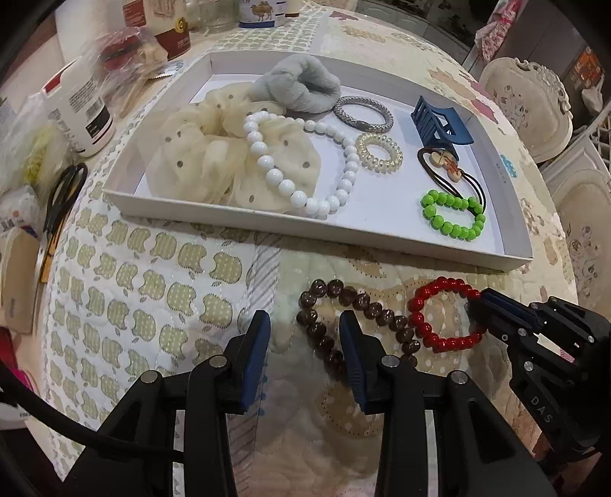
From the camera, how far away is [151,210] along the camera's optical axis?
12.0 centimetres

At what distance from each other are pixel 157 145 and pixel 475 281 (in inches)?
9.95

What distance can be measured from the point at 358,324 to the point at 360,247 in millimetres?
59

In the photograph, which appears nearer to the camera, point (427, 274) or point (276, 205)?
point (276, 205)

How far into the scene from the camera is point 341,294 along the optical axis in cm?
13.3

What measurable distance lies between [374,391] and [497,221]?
0.222 m

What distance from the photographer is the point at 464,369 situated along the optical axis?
128mm

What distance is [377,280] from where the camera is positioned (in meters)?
0.143

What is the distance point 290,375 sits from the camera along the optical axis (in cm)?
11.7

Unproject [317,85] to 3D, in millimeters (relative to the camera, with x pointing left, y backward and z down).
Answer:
(-11, -163, -147)

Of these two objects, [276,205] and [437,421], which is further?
[276,205]

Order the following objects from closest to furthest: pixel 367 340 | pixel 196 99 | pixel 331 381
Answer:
pixel 367 340, pixel 331 381, pixel 196 99

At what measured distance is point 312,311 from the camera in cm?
12.6

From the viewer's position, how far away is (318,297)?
13.2 centimetres

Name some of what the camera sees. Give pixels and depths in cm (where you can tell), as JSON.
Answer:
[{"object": "silver braided bangle", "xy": [363, 114]}, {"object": "clear spiral hair tie", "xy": [380, 153]}, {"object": "grey fluffy scrunchie", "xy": [302, 86], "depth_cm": 13.9}, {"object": "green round-bead bracelet", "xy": [453, 216]}, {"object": "white pearl-like bead necklace", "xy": [306, 160]}, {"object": "wooden charm", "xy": [447, 168], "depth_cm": 18.3}]

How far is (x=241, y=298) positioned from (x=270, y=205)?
55mm

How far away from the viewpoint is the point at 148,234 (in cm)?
13.2

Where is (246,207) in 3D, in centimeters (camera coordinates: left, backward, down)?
(3.3, -12.6, -2.8)
